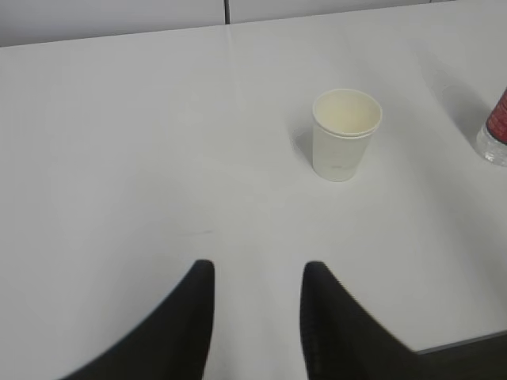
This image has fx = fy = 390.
If the bottle near (492, 138) were pushed directly away from the centre of the photo, which way would it move in the image, left or right? Answer in JSON.
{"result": "right"}
If you walked around to the far side and faced the camera, would the bottle near (492, 138) be on your right or left relative to the cup? Answer in JSON.
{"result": "left"}
